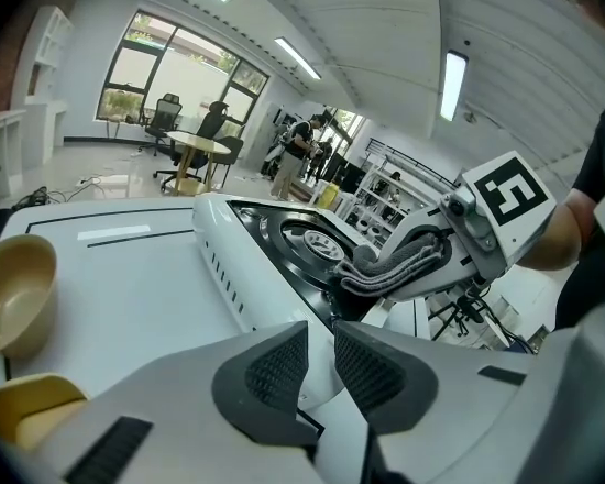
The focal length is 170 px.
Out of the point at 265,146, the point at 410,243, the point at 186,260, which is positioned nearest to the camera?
the point at 410,243

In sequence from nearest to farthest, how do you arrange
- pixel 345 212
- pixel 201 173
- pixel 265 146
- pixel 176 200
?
pixel 176 200
pixel 201 173
pixel 345 212
pixel 265 146

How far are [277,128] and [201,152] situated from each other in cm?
325.8

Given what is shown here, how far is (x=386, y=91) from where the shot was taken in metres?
2.373

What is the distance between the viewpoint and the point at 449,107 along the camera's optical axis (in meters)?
1.315

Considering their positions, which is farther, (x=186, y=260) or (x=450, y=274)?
(x=186, y=260)

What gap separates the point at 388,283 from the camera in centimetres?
15.3

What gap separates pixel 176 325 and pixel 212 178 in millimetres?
3172

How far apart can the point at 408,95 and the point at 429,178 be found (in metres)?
1.720

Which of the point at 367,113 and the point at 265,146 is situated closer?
the point at 367,113

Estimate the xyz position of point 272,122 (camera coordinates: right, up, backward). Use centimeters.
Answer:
(-89.4, 324.8, -397.6)

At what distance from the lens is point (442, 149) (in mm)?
2648

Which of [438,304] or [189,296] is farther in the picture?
[438,304]

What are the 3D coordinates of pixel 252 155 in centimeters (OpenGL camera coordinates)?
(-142.3, 237.8, -427.0)

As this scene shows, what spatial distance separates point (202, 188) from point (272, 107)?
362.1 cm

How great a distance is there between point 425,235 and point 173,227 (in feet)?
1.222

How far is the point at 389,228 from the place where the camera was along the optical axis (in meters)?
3.261

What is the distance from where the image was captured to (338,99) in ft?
12.007

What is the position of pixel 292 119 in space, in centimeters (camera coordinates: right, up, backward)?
(-38.4, 360.1, -425.5)

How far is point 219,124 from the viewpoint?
1.786 meters

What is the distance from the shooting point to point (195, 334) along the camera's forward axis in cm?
15.1

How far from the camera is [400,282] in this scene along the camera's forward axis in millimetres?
149

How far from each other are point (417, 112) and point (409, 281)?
4.148m
